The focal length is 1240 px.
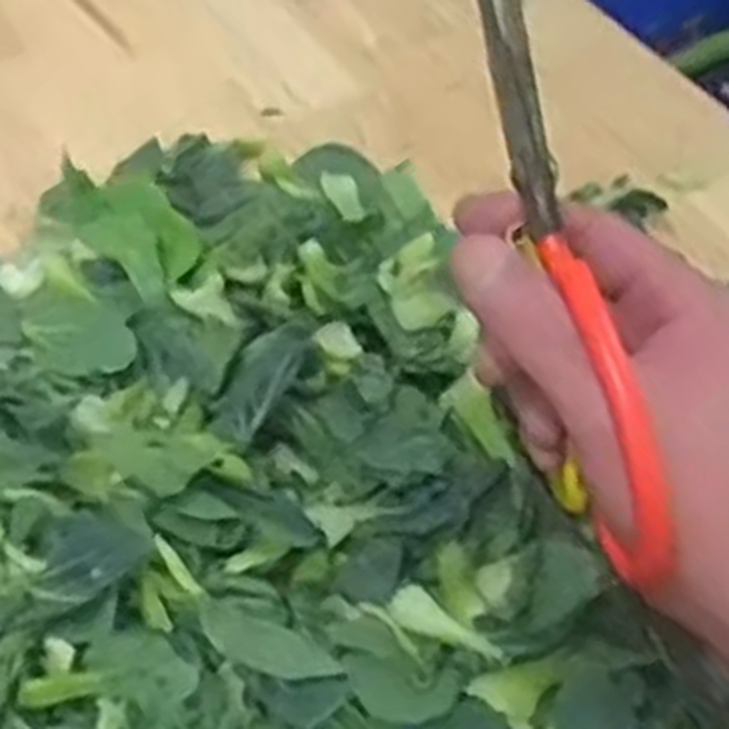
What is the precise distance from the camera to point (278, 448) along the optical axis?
1.402 ft

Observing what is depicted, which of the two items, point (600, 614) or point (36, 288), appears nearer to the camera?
point (600, 614)

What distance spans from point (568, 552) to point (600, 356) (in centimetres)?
8.8

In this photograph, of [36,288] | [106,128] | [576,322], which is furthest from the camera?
[106,128]

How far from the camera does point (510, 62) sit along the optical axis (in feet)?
1.193

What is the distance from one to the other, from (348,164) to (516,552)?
231mm

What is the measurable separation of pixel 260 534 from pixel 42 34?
1.239ft

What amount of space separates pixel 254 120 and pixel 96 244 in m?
0.175

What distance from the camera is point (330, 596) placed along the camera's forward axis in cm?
39.1

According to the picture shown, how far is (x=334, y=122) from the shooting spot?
63.6 centimetres

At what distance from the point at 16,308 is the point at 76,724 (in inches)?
7.48

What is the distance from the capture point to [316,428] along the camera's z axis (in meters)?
0.427

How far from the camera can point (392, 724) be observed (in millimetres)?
368

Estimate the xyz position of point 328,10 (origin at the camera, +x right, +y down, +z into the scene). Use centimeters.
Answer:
(-2.0, -20.1, 69.7)

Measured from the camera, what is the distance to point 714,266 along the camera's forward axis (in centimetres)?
59.9

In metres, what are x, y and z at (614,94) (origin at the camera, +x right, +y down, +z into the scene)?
(0.135, -0.146, 0.672)

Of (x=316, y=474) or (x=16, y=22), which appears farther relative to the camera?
(x=16, y=22)

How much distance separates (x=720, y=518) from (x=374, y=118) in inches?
13.69

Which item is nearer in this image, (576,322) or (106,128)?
(576,322)

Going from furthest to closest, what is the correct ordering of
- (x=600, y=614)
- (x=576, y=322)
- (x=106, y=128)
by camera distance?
1. (x=106, y=128)
2. (x=600, y=614)
3. (x=576, y=322)

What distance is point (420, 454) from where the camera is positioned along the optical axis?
1.322 feet

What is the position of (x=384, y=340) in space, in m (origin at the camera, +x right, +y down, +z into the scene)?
(0.008, -0.009, 0.477)

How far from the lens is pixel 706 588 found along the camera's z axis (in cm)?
35.6
